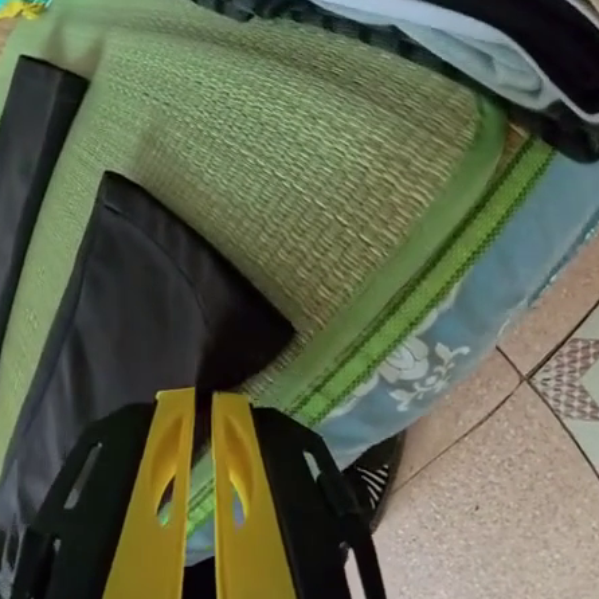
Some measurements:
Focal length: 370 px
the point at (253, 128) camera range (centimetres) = 24.0
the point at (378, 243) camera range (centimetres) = 19.9
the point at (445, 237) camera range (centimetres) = 18.9
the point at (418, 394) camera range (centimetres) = 23.9
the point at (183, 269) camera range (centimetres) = 22.8
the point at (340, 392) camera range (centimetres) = 20.2
